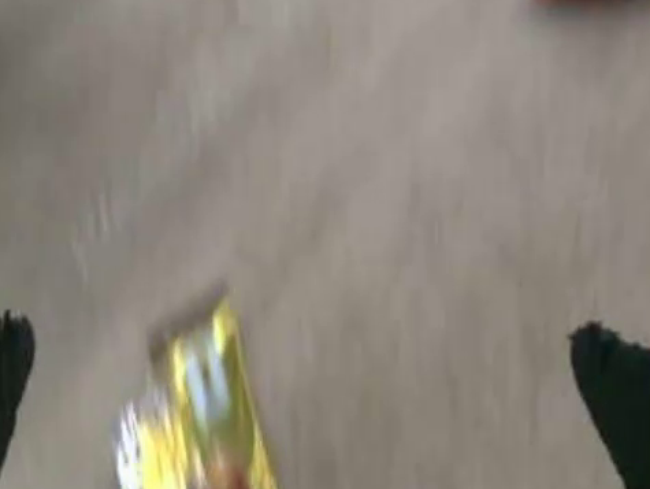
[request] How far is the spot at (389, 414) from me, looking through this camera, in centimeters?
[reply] Around 33.2 cm.
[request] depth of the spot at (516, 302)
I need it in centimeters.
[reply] Approximately 36.0 cm.
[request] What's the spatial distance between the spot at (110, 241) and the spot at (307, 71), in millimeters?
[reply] Approximately 164 mm.
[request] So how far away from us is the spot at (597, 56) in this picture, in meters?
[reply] It's roughly 0.454 m from the lens.
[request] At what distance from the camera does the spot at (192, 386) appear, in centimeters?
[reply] The depth is 33.8 cm.
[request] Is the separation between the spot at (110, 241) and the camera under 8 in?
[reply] No
